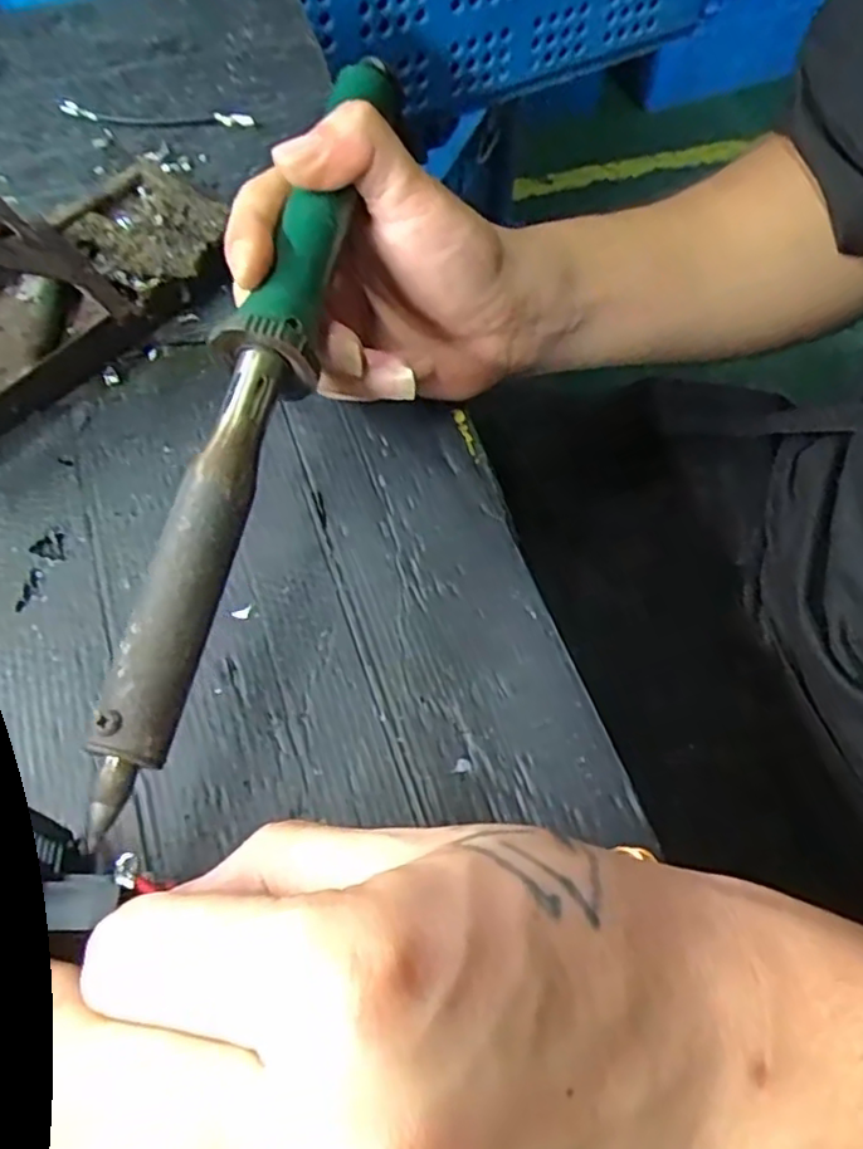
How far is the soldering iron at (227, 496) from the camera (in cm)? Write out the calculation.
Edge pixels: (388, 70), (86, 843)
Physical span across the line of sight ~ 24.1 cm
Apparent span = sqrt((388 - 86)**2 + (843 - 70)**2) = 830 px
Focal length ~ 770 px
Depth = focal length * physical span / apparent span = 770 * 24.1 / 830 = 22.4 cm
